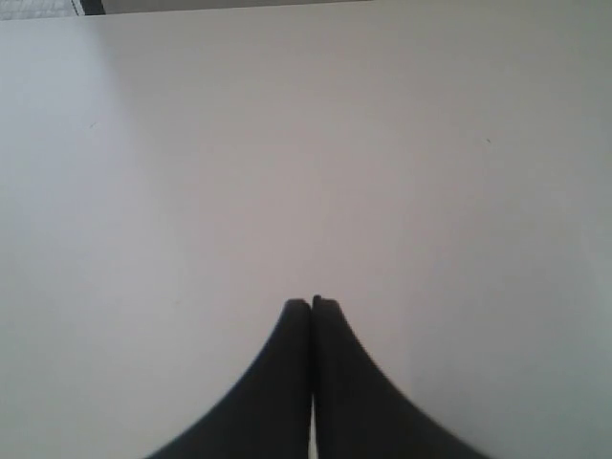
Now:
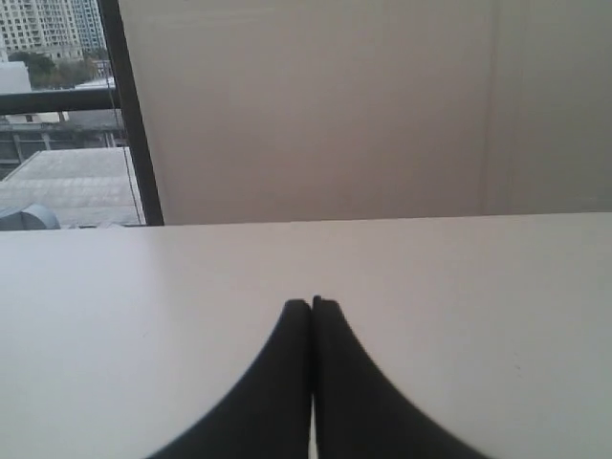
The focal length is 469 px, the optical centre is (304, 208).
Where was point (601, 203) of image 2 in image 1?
out of view
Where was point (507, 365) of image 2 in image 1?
[480, 140]
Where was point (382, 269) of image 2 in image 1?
[354, 53]
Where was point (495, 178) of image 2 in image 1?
out of view
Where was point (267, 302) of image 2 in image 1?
[228, 91]
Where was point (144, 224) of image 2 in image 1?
[82, 14]
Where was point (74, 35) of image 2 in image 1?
out of view
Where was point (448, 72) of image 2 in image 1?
out of view
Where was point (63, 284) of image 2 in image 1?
out of view
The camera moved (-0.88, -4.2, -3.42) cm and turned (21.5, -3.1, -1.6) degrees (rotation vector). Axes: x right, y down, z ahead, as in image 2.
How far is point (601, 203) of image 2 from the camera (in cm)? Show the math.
Match in image 1: out of view, so can't triangulate
Depth ≈ 81.5 cm
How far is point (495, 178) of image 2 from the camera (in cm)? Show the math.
Match in image 1: out of view, so can't triangulate
Depth ≈ 79.7 cm
